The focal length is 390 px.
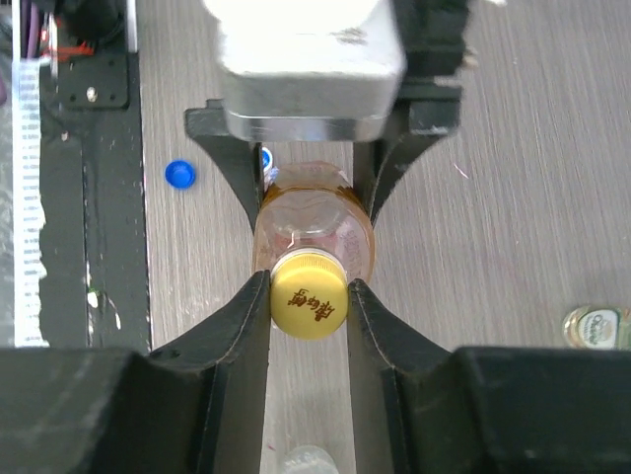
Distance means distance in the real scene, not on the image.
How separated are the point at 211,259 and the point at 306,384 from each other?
170 millimetres

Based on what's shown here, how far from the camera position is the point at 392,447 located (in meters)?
0.07

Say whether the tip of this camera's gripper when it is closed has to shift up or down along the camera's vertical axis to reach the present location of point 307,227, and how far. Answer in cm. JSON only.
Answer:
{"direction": "up", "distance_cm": 2.2}

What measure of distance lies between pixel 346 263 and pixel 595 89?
548 millimetres

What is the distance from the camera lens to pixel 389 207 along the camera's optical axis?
17.98 inches

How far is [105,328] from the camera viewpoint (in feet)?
1.29

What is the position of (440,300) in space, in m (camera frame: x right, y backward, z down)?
(0.144, -0.452, 0.075)

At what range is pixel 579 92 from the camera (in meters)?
0.52

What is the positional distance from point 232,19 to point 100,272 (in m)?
0.39

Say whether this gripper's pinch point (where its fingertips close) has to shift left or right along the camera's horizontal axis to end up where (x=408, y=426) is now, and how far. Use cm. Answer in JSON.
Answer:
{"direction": "right", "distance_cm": 1.7}

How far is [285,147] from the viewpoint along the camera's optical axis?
0.45 meters

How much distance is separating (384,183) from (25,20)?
0.47 m

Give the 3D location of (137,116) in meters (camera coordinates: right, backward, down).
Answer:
(-0.199, -0.424, -0.133)

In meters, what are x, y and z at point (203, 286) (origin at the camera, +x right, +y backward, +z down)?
(-0.122, -0.414, 0.054)

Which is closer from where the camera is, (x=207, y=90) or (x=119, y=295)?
(x=119, y=295)

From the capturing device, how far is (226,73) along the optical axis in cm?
8.1

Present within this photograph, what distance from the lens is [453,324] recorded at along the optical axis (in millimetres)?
451

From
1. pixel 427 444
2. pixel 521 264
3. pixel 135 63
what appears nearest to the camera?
pixel 427 444

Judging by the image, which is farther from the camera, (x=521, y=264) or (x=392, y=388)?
(x=521, y=264)

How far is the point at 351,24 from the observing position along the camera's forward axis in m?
0.08

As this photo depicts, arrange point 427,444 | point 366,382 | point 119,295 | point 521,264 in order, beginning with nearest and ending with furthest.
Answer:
point 427,444, point 366,382, point 119,295, point 521,264

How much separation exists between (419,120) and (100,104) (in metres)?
0.40

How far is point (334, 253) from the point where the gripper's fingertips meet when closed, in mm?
25

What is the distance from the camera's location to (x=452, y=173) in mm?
474

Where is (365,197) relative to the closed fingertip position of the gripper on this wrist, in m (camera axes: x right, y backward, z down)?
(0.029, -0.065, -0.040)

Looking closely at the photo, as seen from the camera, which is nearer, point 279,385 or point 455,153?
point 279,385
